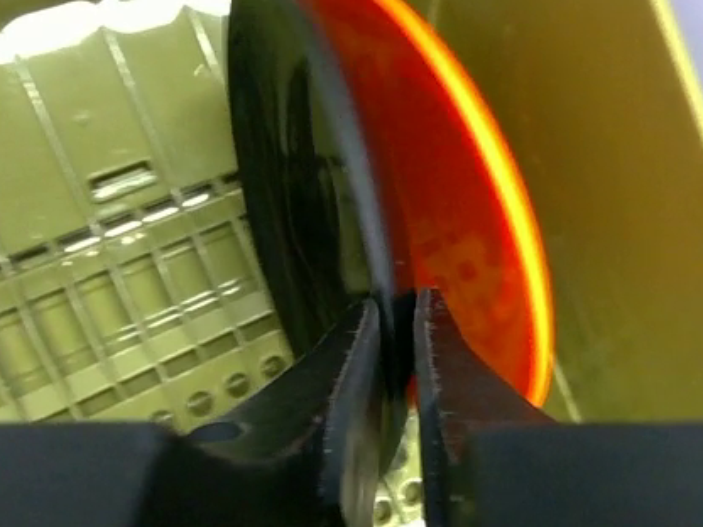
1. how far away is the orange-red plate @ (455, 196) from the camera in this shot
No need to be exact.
16 cm
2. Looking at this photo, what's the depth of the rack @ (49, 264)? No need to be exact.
25 cm
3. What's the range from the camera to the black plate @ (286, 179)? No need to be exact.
19 cm
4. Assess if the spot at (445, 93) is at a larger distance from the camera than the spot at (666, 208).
no
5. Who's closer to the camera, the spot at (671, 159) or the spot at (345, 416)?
the spot at (345, 416)
